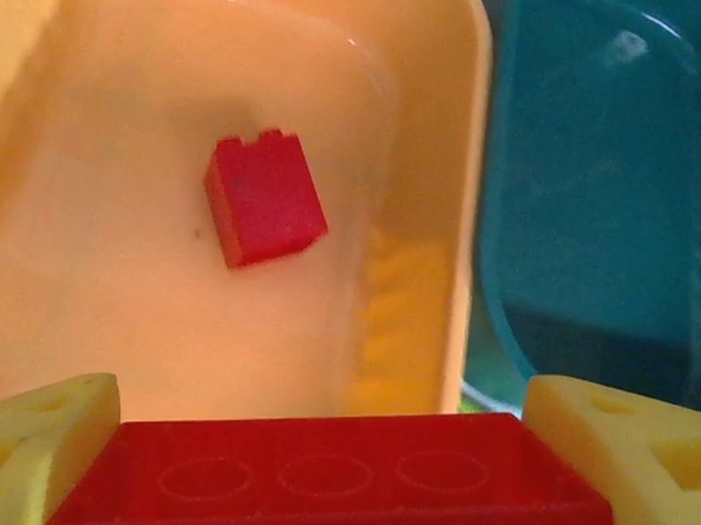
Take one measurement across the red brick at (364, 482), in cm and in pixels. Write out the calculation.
Real size ≈ 5.3 cm
Edge pixels: (80, 482), (585, 482)
Apparent size = 585 - 80 = 505 px
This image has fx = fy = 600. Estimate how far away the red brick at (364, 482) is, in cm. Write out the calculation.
Depth = focal length * real size / apparent size = 600 * 5.3 / 505 = 6.3 cm
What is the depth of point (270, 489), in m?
0.065
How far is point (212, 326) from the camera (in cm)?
22.0
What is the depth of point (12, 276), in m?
0.209
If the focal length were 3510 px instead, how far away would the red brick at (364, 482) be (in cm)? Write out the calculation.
Depth = focal length * real size / apparent size = 3510 * 5.3 / 505 = 36.8 cm
